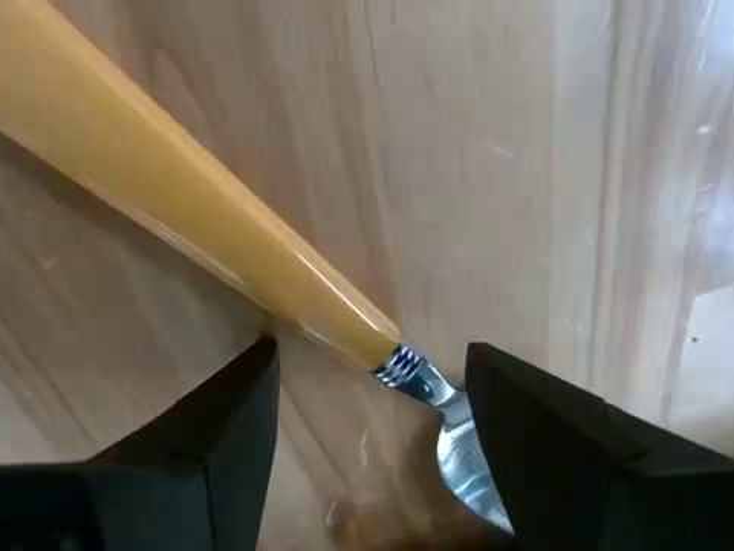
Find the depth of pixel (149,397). 4.2 in.
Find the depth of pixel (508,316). 4.9 in.
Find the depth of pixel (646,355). 5.8 in.
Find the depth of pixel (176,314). 3.9 in.
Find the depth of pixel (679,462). 2.4 in.
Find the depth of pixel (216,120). 3.3 in.
